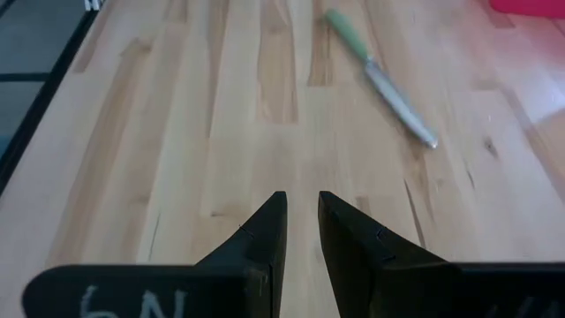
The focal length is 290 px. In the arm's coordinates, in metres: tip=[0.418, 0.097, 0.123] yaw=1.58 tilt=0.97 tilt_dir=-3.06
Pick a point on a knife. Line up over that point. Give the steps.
Knife: pixel (380, 79)
Spot straight below the gripper: (310, 277)
Error right in the picture ≈ 0.087 m
Error up in the picture ≈ 0.198 m
Picture right, in the arm's axes = (cos(yaw), sin(yaw)) = (cos(1.58), sin(1.58)) = (-0.009, 1.000)
Picture up, in the arm's axes = (-sin(yaw), cos(yaw)) = (-1.000, -0.009)
Move = error right * picture right + error up * picture up = 0.087 * (-0.009, 1.000) + 0.198 * (-1.000, -0.009) = (-0.199, 0.085) m
Target = tip + move = (0.418, 0.097) + (-0.199, 0.085) = (0.219, 0.182) m
Length of the move = sqrt((-0.199)^2 + 0.085^2) = 0.216 m
Lined up before moving (within 0.02 m)? 0.216 >= 0.02, so no
